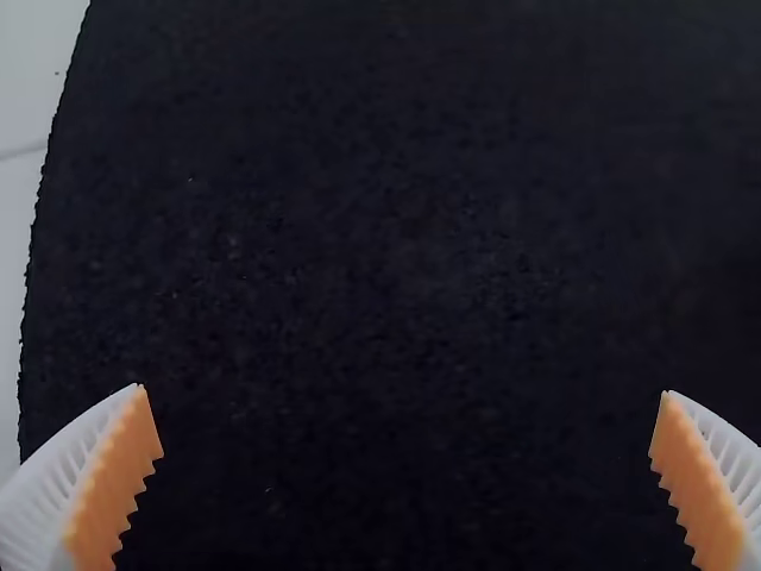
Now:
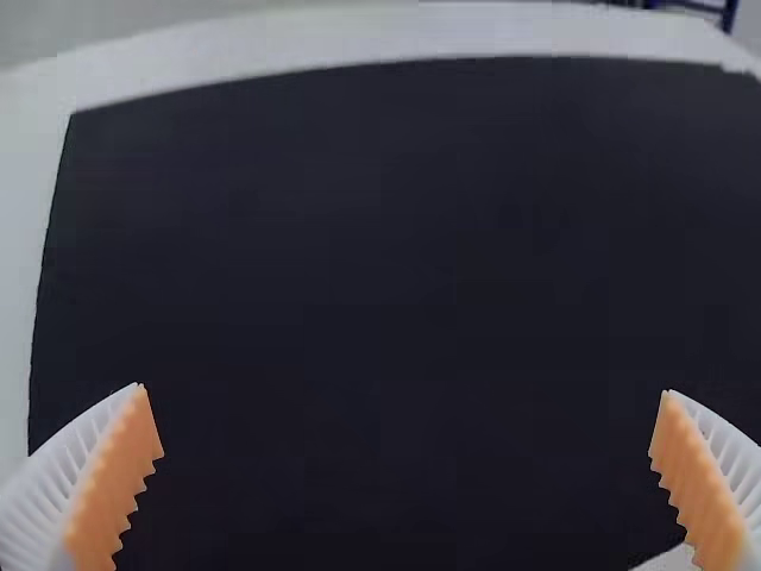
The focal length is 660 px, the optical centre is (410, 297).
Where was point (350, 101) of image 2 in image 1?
out of view
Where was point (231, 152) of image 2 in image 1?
out of view
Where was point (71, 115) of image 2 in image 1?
out of view
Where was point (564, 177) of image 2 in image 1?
out of view
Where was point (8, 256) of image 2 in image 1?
out of view
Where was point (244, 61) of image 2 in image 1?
out of view
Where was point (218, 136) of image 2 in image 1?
out of view
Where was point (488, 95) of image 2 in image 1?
out of view
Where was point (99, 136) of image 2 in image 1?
out of view
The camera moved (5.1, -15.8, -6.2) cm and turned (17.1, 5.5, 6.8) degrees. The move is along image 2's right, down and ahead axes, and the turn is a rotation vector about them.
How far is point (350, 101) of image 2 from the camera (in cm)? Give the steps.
Match in image 1: out of view, so can't triangulate
Estimated depth ≈ 65.3 cm
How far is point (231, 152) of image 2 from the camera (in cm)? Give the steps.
Match in image 1: out of view, so can't triangulate
Estimated depth ≈ 56.8 cm
